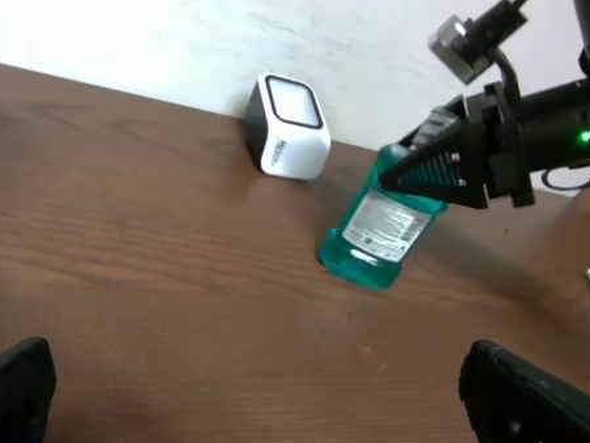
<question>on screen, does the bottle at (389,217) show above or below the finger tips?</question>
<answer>above</answer>
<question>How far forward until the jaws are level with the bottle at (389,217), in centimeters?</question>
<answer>24.7 cm</answer>
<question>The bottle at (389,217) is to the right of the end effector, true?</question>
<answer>yes</answer>
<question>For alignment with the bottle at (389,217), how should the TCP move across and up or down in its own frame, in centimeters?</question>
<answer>right 11.3 cm and down 8.7 cm</answer>
